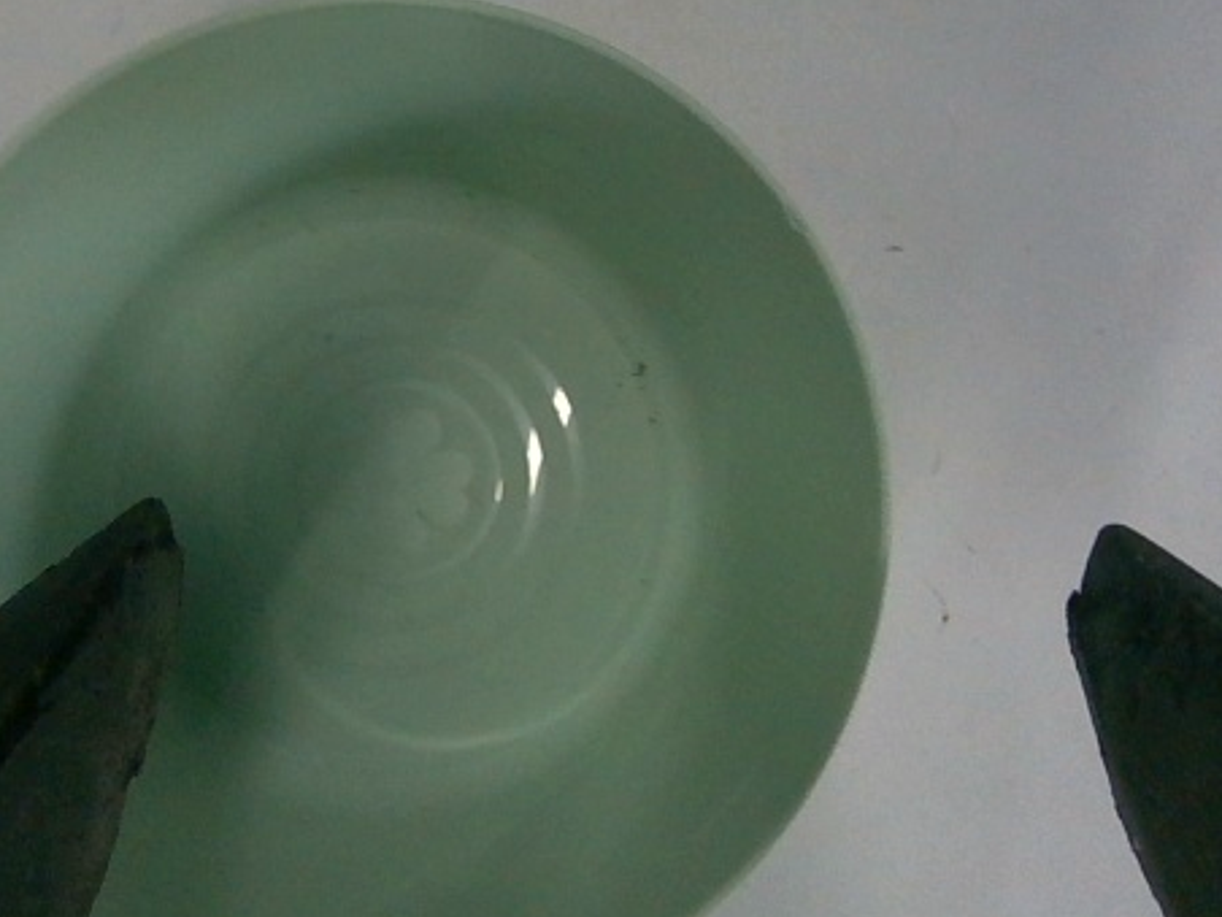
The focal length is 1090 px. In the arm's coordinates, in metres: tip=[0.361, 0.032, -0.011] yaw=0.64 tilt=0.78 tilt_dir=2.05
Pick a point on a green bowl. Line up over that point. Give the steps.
Green bowl: pixel (474, 363)
Where the gripper would land: (534, 548)
Error right in the picture ≈ -0.010 m
Error up in the picture ≈ 0.027 m
Picture right, in the arm's axes = (cos(yaw), sin(yaw)) = (cos(0.64), sin(0.64)) = (0.802, 0.597)
Picture up, in the arm's axes = (-sin(yaw), cos(yaw)) = (-0.597, 0.802)
Move = error right × picture right + error up × picture up = -0.010 × (0.802, 0.597) + 0.027 × (-0.597, 0.802) = (-0.024, 0.016) m
Target = tip + move = (0.361, 0.032) + (-0.024, 0.016) = (0.337, 0.048) m
Distance to move = √((-0.024)² + 0.016²) = 0.029 m
Lined up already (within 0.02 m)? 0.029 ≥ 0.02, so no
